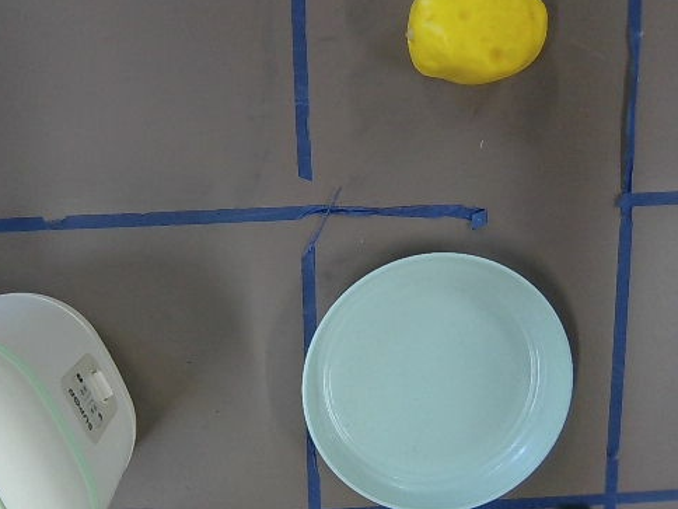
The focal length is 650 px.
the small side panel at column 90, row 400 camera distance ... 0.38 m
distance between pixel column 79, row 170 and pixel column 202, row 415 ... 0.20 m
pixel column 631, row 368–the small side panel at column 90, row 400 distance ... 0.40 m
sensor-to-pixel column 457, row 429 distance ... 0.50 m
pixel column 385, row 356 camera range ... 0.49 m
